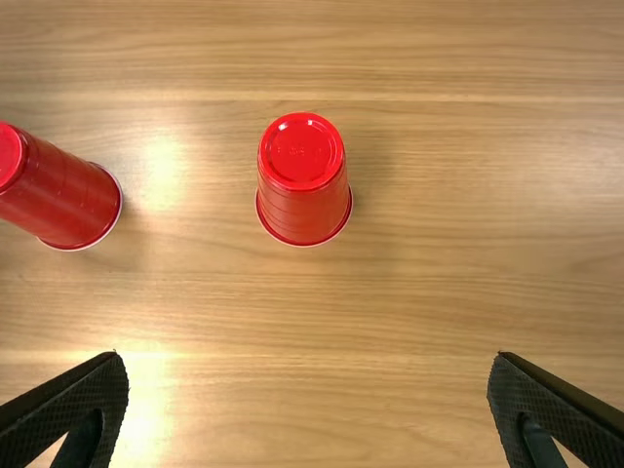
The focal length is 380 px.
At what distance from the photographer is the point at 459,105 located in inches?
15.93

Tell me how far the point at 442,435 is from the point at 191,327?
24.6cm

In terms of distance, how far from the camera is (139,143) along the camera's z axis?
0.399 meters

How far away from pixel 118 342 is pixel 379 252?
26.2cm

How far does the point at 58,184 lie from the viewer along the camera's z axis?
30.9cm

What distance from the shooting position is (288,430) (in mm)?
333

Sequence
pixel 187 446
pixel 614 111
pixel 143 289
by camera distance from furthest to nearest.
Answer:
pixel 614 111 > pixel 143 289 > pixel 187 446

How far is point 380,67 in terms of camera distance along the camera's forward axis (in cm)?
41.6

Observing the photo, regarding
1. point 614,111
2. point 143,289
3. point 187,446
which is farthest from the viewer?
point 614,111

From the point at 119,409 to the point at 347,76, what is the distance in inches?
15.73

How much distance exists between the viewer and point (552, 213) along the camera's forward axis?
1.233 ft

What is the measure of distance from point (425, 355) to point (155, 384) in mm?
249

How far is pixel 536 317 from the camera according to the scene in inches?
13.90

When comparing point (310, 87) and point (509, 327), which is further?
point (310, 87)

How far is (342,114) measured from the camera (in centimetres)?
40.4

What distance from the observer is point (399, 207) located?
37.9 centimetres

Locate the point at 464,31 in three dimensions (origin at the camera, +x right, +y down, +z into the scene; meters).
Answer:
(0.181, -0.232, 0.426)

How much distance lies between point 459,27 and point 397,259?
0.282 m

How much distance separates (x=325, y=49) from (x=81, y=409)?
0.429 meters

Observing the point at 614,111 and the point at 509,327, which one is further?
the point at 614,111

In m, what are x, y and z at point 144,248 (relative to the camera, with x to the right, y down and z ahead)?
(-0.159, 0.012, 0.373)

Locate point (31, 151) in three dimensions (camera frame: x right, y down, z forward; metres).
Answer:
(-0.207, -0.064, 0.283)
